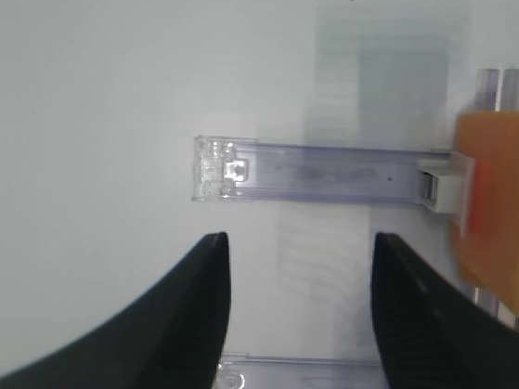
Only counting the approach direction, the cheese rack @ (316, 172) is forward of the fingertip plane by 151 millimetres.
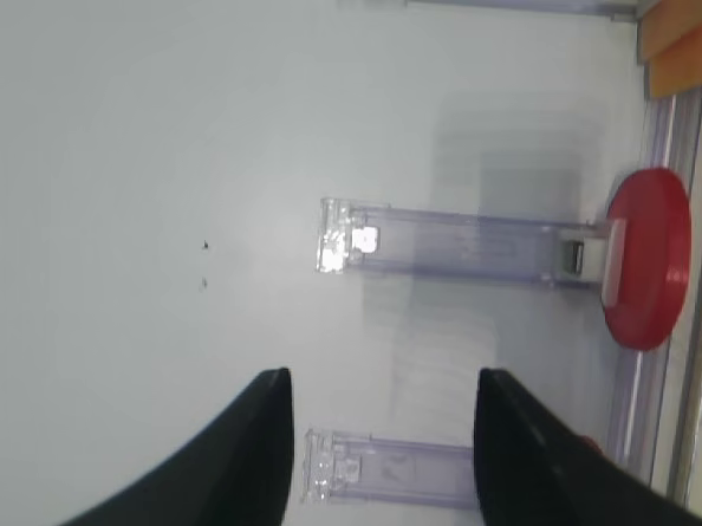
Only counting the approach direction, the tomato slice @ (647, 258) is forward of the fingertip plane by 128 millimetres.
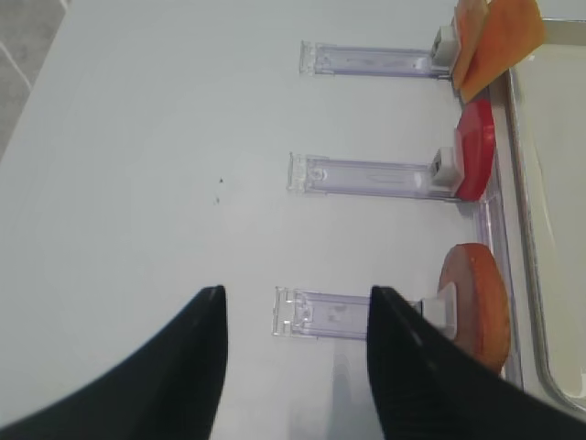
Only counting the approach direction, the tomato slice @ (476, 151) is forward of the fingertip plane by 228 millimetres.
